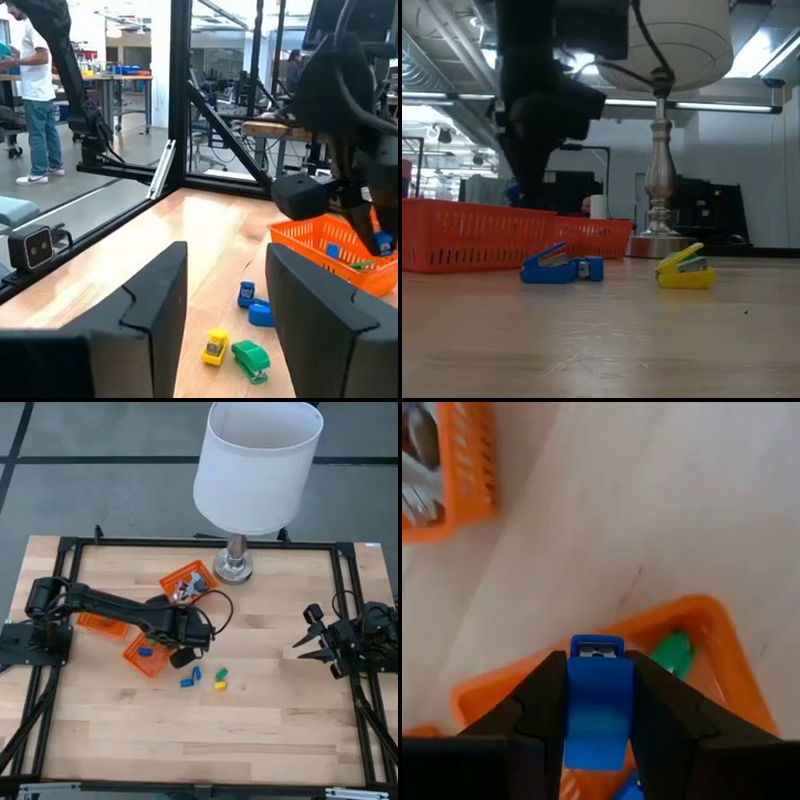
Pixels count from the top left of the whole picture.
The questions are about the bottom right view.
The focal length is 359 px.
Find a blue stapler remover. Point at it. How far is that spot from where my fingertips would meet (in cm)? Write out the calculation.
Where the fingertips would meet: pixel (592, 667), depth ≈ 11.0 cm
Blue stapler remover: pixel (597, 700), depth ≈ 8.5 cm
Forward = object depth - fingertip depth = 8.5 - 11.0 = -2.5 cm
Right of the fingertips ≈ -0.1 cm
Down from the fingertips ≈ 0.4 cm
Distance = √(forward² + right² + down²) = √((-2.5)² + (-0.1)² + 0.4²) = 2.5 cm
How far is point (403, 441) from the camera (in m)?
0.169
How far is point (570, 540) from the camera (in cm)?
18.1
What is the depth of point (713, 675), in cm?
16.7
